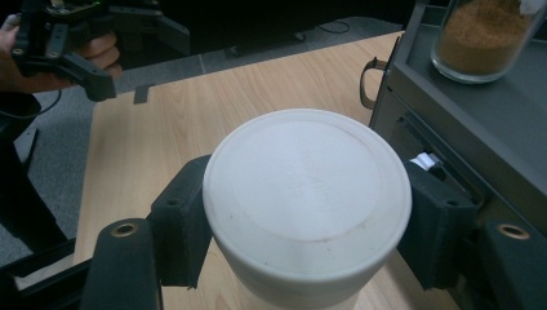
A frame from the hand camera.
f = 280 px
Quick check: the white lid at pixel (307, 194) wider than 3 cm? Answer yes or no.

yes

